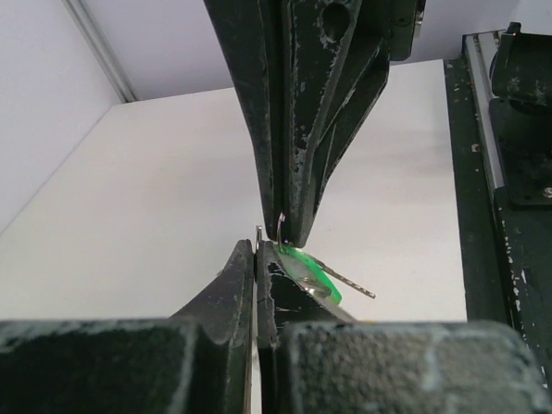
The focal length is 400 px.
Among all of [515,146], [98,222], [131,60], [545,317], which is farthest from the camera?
[131,60]

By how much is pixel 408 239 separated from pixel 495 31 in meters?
0.470

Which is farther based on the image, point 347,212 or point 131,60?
point 131,60

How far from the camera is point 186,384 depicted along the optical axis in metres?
0.032

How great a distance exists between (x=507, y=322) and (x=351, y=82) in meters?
0.316

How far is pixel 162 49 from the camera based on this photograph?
0.838 meters

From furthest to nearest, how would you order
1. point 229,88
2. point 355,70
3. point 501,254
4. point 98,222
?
point 229,88 → point 98,222 → point 501,254 → point 355,70

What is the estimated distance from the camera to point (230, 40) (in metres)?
0.115

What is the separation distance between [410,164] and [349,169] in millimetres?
77

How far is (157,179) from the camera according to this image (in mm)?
645

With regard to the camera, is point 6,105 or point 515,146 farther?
point 6,105

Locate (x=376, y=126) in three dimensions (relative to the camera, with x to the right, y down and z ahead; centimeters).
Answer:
(14.7, -11.8, 59.1)

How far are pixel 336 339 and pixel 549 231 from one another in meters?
0.443

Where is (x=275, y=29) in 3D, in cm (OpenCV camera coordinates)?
(0.0, -5.0, 11.1)

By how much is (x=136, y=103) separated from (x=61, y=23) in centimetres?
20.6

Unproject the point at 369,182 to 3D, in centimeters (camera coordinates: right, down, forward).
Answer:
(11.7, -3.1, 51.1)

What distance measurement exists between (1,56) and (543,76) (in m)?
0.783

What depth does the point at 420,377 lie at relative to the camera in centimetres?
3.1

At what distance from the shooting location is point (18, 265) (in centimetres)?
58.2

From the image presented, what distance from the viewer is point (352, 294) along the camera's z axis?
0.406 metres

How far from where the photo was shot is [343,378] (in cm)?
3.1

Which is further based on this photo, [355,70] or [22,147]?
[22,147]

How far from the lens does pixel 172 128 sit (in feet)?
2.461
